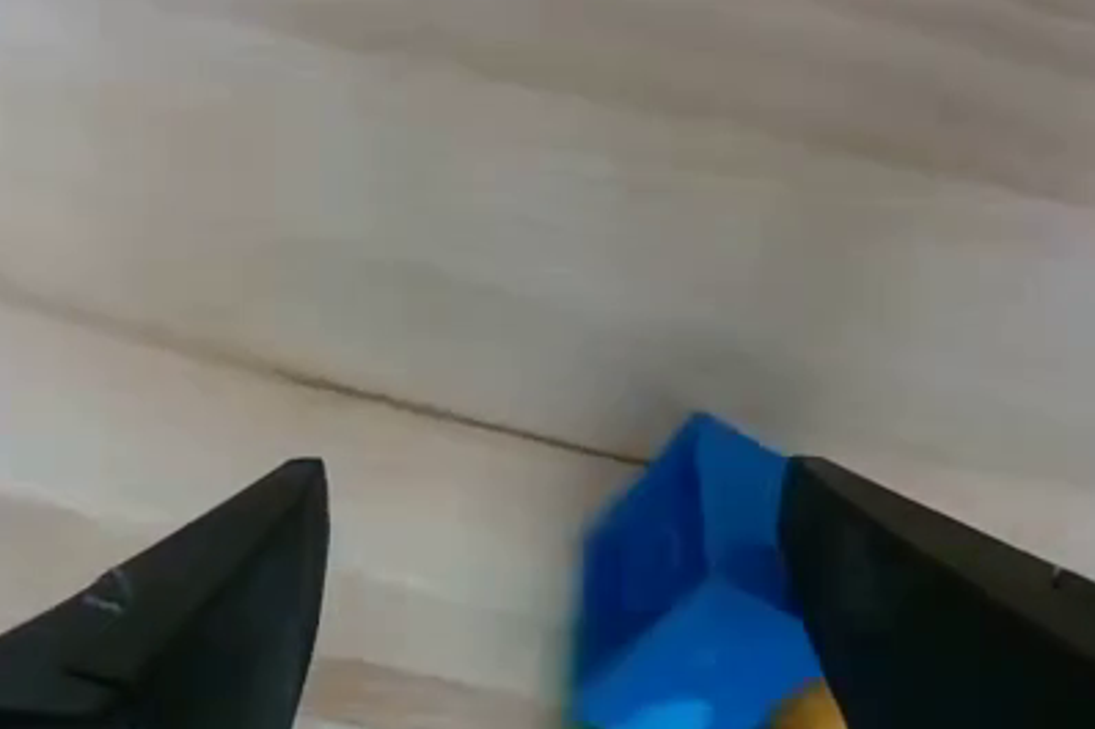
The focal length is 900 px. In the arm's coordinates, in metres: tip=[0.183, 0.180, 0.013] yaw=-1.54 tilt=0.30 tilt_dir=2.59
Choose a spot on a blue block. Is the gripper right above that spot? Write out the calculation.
Blue block: at (697, 592)
Going straight down, the gripper lands at: (594, 394)
Error right in the image ~ 0.014 m
Error up in the image ~ -0.004 m
Image right, in the arm's axes = (cos(yaw), sin(yaw)) = (cos(-1.54), sin(-1.54)) = (0.031, -1.000)
Image up, in the arm's axes = (-sin(yaw), cos(yaw)) = (1.000, 0.031)
Move = error right * image right + error up * image up = 0.014 * (0.031, -1.000) + (-0.004) * (1.000, 0.031) = (-0.004, -0.014) m
Target = tip + move = (0.183, 0.180) + (-0.004, -0.014) = (0.179, 0.166) m
Length of the move = sqrt((-0.004)**2 + (-0.014)**2) = 0.015 m
Lined up (within 0.02 m)? 0.015 < 0.02, so yes
